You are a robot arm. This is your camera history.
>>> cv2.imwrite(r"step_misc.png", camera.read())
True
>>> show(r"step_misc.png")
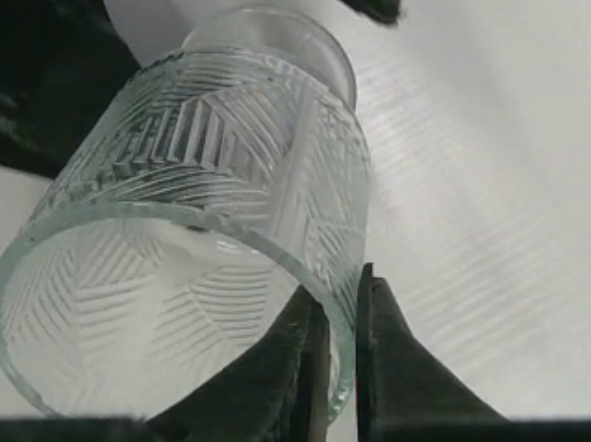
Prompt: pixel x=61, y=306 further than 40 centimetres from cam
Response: No.

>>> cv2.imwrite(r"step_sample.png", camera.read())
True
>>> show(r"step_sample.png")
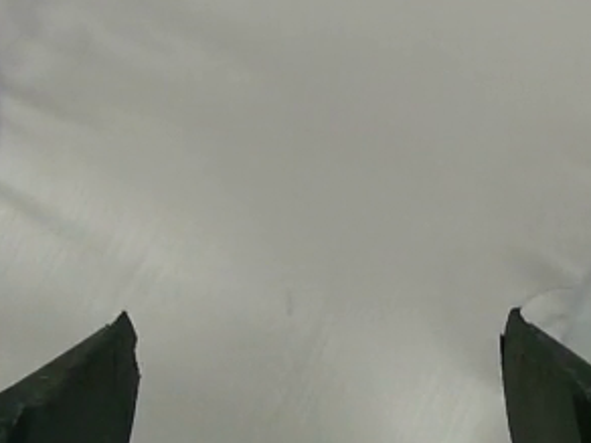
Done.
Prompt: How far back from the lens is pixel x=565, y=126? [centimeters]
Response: Approx. 47.2 centimetres.

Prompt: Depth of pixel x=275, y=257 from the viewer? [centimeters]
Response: Approx. 46.2 centimetres.

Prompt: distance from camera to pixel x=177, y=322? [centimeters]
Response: Approx. 45.7 centimetres.

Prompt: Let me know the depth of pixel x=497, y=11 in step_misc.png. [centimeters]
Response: Approx. 28.0 centimetres.

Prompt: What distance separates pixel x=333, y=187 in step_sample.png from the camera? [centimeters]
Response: Approx. 46.9 centimetres.

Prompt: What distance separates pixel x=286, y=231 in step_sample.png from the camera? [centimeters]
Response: Approx. 46.5 centimetres.

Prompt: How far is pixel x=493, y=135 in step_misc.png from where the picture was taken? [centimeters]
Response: Approx. 27.6 centimetres.

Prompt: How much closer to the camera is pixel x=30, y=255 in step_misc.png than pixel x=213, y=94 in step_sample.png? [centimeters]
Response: 34.8 centimetres.

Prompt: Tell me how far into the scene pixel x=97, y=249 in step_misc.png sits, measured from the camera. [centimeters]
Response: Approx. 16.0 centimetres.

